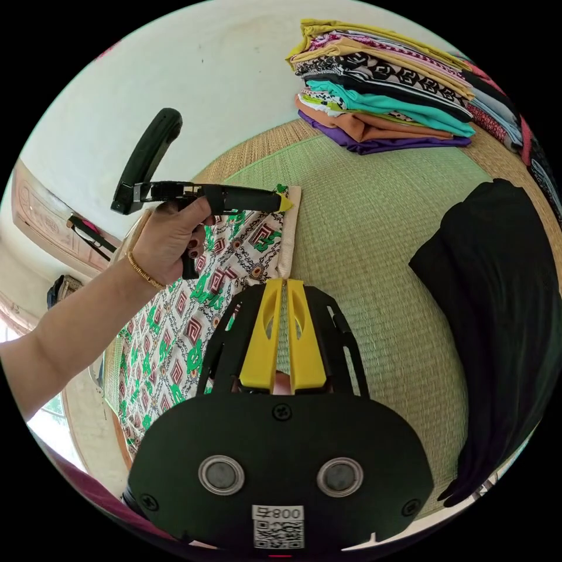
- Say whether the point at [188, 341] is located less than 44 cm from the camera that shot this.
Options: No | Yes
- Yes
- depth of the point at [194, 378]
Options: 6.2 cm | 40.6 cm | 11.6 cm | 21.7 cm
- 21.7 cm
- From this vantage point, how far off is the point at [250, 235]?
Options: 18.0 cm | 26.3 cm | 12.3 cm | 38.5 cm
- 26.3 cm
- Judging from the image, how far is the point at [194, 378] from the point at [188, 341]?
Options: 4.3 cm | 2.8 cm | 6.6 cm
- 6.6 cm
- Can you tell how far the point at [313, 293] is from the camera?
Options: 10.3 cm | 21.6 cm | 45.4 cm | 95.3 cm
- 10.3 cm
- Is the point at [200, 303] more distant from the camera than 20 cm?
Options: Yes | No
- Yes
